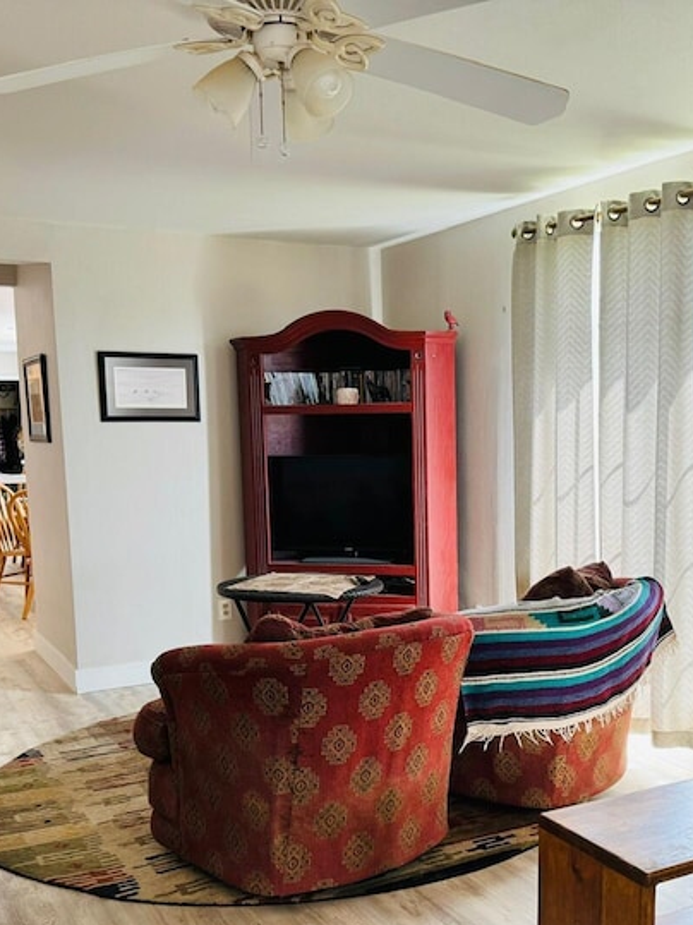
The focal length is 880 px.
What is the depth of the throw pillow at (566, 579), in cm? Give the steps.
Endpoints: (521, 598), (623, 582)
Physical size ≈ 34.9 cm
Size in pixels = √((623 - 521)² + (598 - 582)²) = 103 px
Distance = focal length · physical size / size in pixels = 880 · 34.9 / 103 = 298.2 cm
